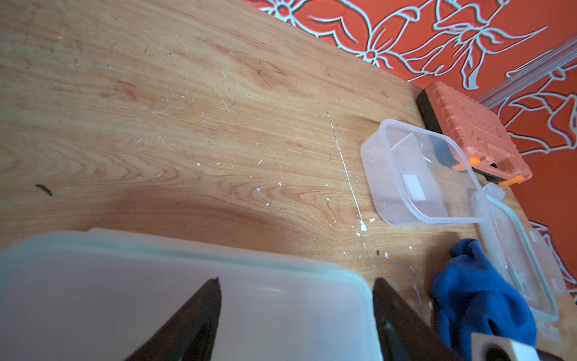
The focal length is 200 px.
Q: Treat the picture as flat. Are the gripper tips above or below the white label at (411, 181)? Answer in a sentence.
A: The gripper tips appear below the white label at (411, 181) in the picture.
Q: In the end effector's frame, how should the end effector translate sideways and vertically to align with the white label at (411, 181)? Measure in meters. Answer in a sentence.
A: You'd move 0.205 m to the right and 0.077 m down.
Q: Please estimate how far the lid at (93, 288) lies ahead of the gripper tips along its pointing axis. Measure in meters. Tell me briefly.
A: Approx. 0.025 m.
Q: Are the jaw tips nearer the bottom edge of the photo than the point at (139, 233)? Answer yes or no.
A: Yes.
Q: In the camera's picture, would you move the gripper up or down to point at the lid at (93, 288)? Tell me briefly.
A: Direction: down.
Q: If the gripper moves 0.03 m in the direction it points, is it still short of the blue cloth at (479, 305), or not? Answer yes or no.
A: yes
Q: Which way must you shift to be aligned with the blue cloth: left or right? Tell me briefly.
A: Easy: right.
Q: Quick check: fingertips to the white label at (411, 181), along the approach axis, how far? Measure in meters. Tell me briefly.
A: 0.241 m more.
